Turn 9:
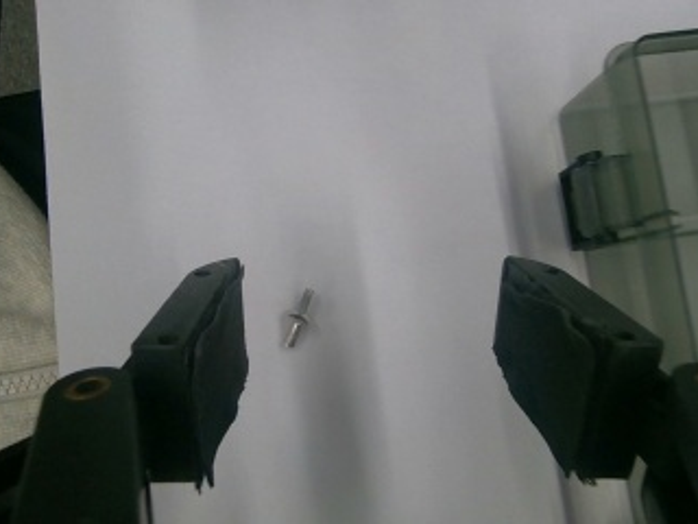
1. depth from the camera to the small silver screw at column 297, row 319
6.0 inches from the camera.
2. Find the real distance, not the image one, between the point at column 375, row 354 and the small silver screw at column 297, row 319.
1.1 inches
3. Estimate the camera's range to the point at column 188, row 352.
Roughly 2.8 inches.
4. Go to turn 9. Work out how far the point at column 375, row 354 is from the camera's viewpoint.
About 6.1 inches from the camera.
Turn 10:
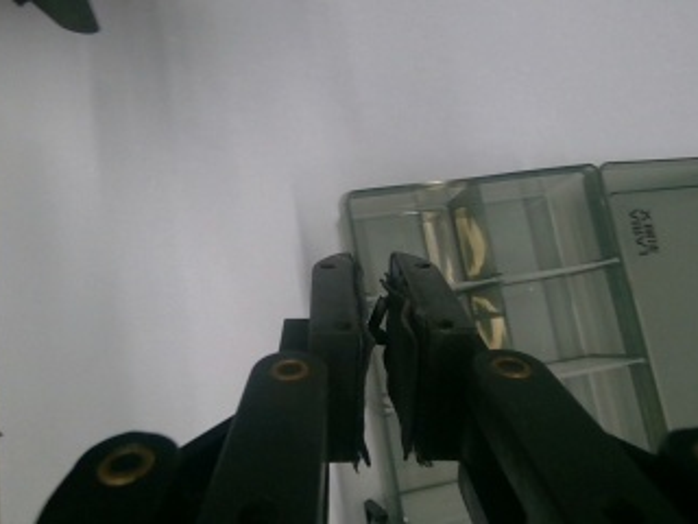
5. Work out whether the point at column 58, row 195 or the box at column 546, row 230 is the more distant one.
The box at column 546, row 230 is further away.
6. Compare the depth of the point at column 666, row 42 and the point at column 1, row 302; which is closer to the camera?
The point at column 1, row 302 is in front.
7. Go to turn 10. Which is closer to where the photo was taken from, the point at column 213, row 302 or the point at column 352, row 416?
The point at column 352, row 416 is nearer.
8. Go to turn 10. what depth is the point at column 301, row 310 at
9.6 inches or so.
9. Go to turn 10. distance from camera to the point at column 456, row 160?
Maybe 10.8 inches.
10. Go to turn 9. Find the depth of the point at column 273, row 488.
It's about 5.9 inches away.
